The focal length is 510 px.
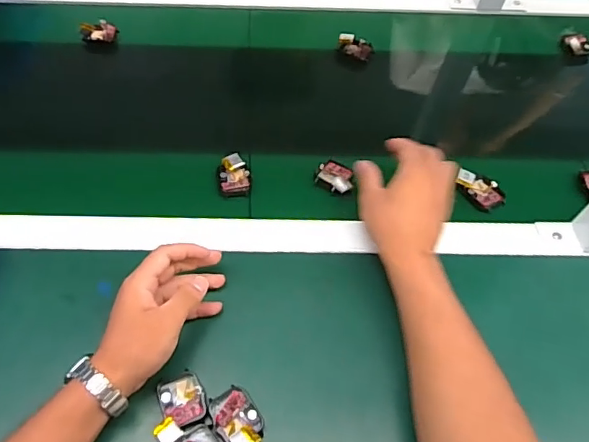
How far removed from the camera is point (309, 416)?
1.464 ft

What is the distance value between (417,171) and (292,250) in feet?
0.483

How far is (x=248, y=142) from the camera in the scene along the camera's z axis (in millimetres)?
1501

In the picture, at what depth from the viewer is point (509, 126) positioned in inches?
59.11

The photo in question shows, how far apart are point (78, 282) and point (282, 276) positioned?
0.205m

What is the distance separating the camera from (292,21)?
1045 millimetres

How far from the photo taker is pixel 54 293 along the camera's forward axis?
48.2 centimetres

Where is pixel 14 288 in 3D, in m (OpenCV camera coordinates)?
(-0.272, 0.066, 0.473)

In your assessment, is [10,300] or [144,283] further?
[10,300]

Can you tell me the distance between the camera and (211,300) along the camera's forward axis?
1.574 ft

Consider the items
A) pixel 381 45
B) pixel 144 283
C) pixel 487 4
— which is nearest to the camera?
pixel 144 283

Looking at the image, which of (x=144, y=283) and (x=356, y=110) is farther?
(x=356, y=110)

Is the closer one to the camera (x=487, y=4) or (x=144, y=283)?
(x=144, y=283)

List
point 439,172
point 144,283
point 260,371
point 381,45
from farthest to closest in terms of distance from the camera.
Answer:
point 381,45 > point 439,172 > point 260,371 > point 144,283

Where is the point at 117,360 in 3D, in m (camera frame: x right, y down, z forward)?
(-0.140, 0.110, 0.392)

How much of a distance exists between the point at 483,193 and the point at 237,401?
0.361 meters

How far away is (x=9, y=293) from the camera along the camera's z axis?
47.1 centimetres

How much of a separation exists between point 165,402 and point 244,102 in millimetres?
1125

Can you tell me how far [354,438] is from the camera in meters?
0.439

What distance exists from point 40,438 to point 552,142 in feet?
4.655

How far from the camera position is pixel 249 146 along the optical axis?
1.509 meters

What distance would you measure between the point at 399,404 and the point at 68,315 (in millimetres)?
318

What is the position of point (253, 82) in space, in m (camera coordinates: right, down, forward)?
(-0.117, -0.387, 1.427)
